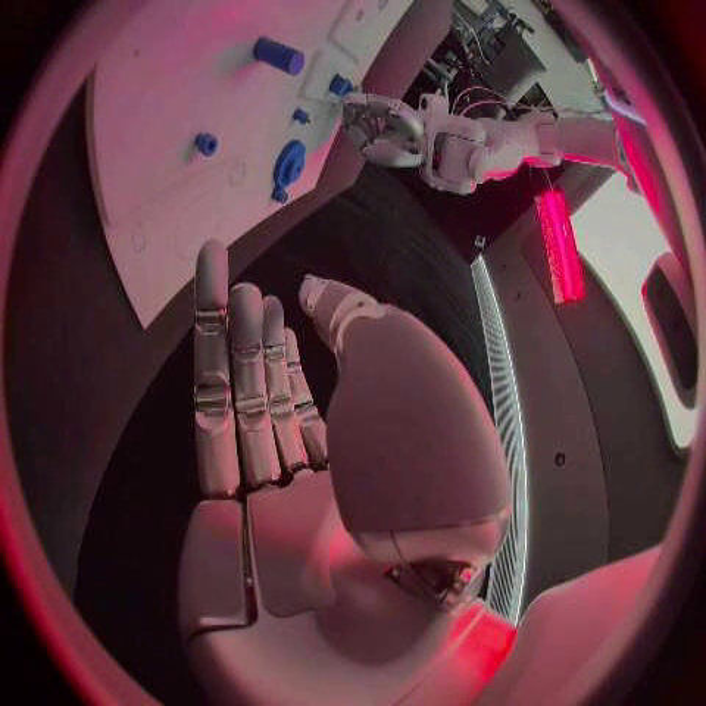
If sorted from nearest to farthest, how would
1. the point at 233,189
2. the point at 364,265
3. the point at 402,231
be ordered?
the point at 233,189 → the point at 364,265 → the point at 402,231

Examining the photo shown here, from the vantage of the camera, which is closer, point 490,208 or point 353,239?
point 353,239

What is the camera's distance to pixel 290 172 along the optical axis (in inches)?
9.25

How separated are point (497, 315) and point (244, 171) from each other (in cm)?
278.0

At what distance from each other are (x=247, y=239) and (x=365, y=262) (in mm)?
994

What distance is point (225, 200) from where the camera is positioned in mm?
173

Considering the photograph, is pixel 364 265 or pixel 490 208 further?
pixel 490 208

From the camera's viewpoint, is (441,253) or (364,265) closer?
(364,265)

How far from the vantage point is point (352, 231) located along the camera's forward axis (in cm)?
122.5

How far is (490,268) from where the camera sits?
243.5 centimetres

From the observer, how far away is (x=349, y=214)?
4.200 feet

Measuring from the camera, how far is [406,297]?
1303mm

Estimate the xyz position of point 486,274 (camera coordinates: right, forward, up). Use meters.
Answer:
(2.075, 2.501, 0.943)

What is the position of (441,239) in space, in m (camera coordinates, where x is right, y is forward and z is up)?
(1.265, 2.367, 1.233)

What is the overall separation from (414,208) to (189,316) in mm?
2598

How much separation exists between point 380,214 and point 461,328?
3.623 ft

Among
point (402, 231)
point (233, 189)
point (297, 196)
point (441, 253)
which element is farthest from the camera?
point (441, 253)

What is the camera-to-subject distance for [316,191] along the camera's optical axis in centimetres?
43.6

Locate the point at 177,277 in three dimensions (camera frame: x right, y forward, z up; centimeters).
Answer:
(-18.8, 16.4, 6.6)

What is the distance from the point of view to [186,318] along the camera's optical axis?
22.9 cm

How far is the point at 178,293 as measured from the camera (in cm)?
19.2

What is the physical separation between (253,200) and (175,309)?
0.16m

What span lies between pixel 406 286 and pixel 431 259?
739 mm
